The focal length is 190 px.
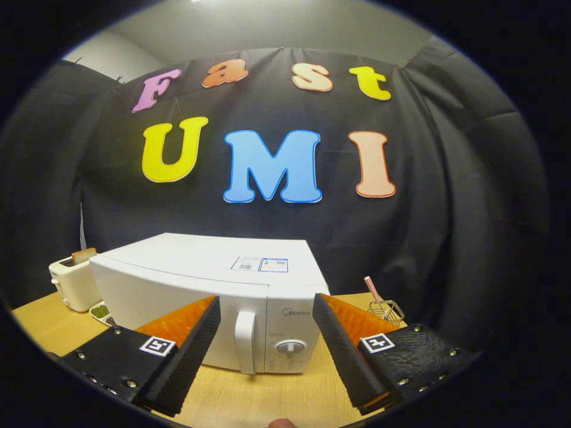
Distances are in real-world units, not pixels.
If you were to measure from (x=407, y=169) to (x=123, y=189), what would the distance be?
118.3 cm

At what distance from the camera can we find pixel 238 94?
66.1 centimetres

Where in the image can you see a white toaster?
(72, 282)

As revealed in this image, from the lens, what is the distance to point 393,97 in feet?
2.077

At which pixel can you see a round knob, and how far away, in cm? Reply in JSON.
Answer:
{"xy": [290, 348], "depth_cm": 19.4}

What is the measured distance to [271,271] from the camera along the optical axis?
25.8cm

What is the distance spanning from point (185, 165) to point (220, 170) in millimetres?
153

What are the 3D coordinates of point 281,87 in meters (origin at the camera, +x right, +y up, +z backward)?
(-0.002, 0.610, -0.655)

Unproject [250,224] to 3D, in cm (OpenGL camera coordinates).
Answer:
(-12.1, -4.2, -67.3)

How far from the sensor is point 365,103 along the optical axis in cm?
65.1

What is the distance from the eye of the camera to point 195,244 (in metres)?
0.375

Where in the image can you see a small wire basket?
[385,308]

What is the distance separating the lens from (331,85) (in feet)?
2.141

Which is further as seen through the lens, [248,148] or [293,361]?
[248,148]

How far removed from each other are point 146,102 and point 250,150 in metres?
0.722

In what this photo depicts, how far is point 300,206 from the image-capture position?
663 mm

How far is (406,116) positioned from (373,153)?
30.0cm

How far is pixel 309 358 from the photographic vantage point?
20.6 centimetres

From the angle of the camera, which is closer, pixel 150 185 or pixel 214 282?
pixel 214 282

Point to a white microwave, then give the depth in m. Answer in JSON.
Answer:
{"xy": [205, 285], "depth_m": 0.197}

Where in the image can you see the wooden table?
(249, 397)
